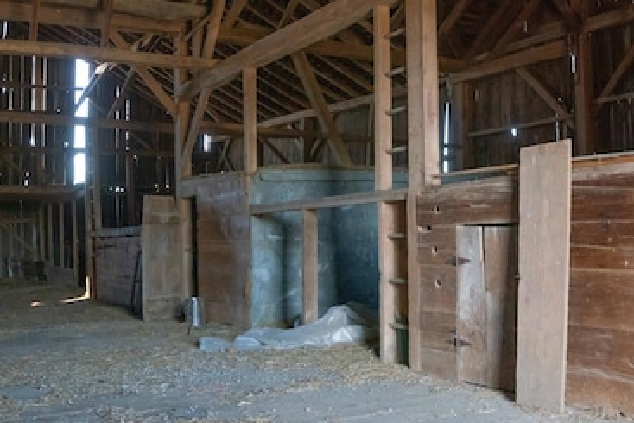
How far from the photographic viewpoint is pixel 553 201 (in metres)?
4.55

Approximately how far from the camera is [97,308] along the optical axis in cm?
1186

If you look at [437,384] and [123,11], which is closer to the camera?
[437,384]

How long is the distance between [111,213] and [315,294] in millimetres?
11434

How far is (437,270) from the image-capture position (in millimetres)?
5697

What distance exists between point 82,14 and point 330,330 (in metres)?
5.62

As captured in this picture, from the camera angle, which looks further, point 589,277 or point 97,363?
point 97,363

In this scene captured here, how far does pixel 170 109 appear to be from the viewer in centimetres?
1075

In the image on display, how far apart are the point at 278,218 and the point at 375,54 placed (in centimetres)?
294

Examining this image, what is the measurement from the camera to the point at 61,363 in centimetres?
654

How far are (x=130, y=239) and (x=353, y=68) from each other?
4.61 meters

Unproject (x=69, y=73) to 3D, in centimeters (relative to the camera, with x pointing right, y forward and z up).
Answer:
(-627, 1874, 350)

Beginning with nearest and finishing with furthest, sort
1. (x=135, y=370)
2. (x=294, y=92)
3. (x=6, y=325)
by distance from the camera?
(x=135, y=370)
(x=6, y=325)
(x=294, y=92)

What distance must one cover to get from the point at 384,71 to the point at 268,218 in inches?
116

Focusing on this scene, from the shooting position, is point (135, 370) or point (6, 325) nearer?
point (135, 370)

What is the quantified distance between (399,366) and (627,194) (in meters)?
2.54

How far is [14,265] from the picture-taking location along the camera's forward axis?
1938 cm

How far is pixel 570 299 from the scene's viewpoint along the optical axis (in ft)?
14.7

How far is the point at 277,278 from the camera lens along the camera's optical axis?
8896 mm

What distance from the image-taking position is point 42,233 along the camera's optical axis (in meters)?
19.1

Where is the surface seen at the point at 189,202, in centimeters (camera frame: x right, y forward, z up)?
(-181, 1038, 12)

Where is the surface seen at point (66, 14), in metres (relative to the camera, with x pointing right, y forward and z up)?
(-3.29, 9.73, 2.58)

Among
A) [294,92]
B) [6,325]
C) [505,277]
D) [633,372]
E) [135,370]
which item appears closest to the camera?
[633,372]
